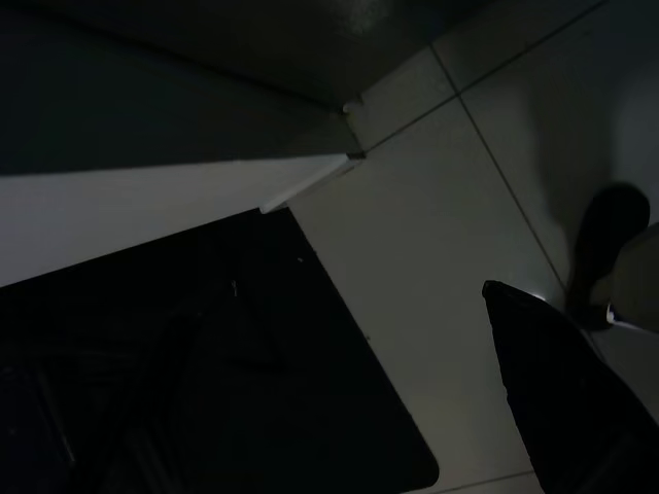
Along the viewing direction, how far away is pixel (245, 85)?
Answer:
roughly 34.9 cm
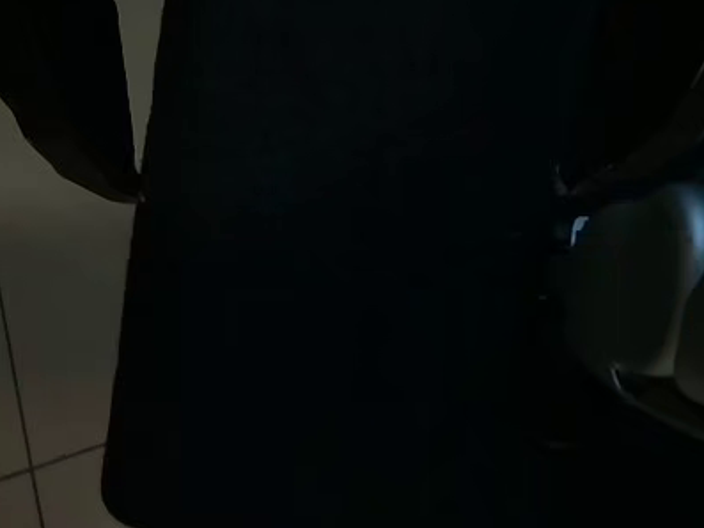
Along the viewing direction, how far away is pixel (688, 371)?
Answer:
roughly 26.9 cm
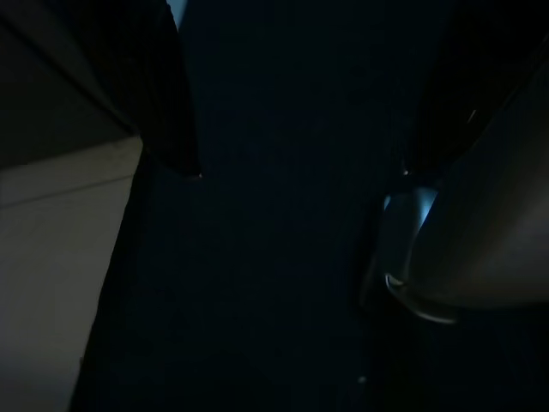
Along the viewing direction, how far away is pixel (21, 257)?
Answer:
roughly 80.6 cm
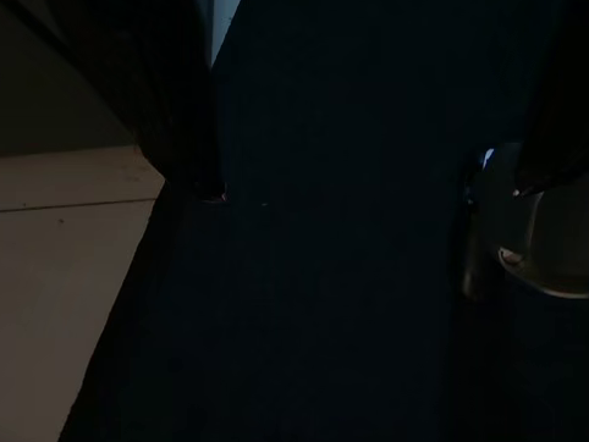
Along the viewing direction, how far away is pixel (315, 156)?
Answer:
roughly 74.3 cm
